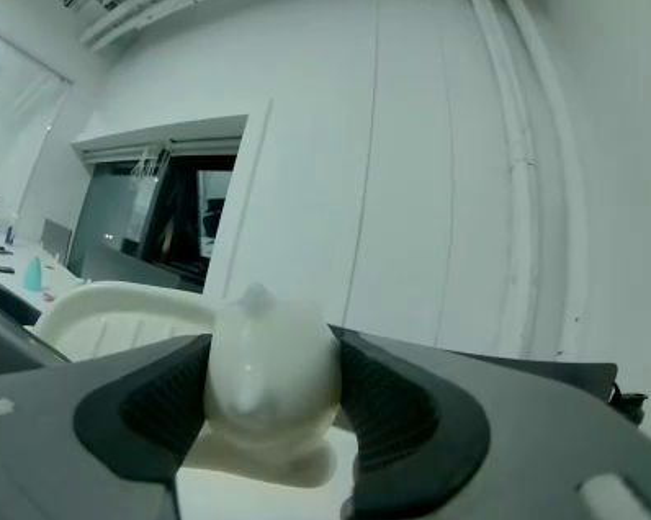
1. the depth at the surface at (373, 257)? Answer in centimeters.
The surface at (373, 257) sits about 82.6 cm away.
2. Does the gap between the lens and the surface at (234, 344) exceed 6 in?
no
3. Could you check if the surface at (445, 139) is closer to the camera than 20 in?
no
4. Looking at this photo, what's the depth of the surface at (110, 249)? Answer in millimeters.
About 848 mm.
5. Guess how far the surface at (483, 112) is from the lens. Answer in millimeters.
Approximately 756 mm.
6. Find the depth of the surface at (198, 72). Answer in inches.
I'd say 42.9 in.
